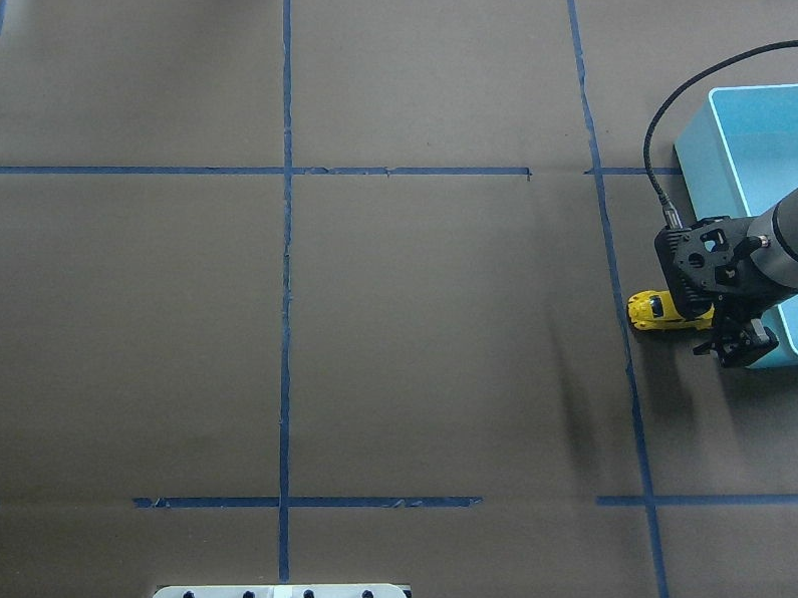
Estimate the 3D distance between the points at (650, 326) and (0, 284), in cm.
76.8
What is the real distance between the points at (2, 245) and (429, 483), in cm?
57.5
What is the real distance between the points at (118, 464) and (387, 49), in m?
0.64
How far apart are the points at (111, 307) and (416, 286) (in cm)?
36.3
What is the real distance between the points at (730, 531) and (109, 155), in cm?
83.6
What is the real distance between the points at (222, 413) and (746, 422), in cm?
59.1
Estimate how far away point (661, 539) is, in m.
0.75
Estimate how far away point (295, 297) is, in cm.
83.7
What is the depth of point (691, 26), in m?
0.98
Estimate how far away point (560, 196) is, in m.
0.89
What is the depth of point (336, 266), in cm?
85.4
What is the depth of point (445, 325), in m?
0.83
